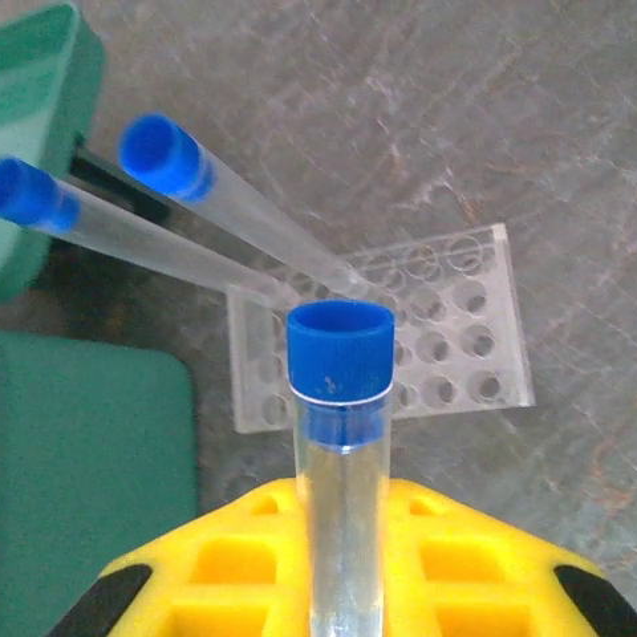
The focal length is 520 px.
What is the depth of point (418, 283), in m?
0.234
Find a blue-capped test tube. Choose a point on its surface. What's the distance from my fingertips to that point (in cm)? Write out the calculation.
Where the fingertips would meet: pixel (353, 509), depth ≈ 9.3 cm
Blue-capped test tube: pixel (339, 339), depth ≈ 6.9 cm
Ahead = object depth − fingertip depth = 6.9 − 9.3 = -2.4 cm
Right of the fingertips ≈ -0.2 cm
Down from the fingertips ≈ -3.2 cm
Distance = √(ahead² + right² + down²) = √((-2.4)² + (-0.2)² + (-3.2)²) = 4.0 cm
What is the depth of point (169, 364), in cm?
27.5
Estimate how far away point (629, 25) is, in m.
0.242
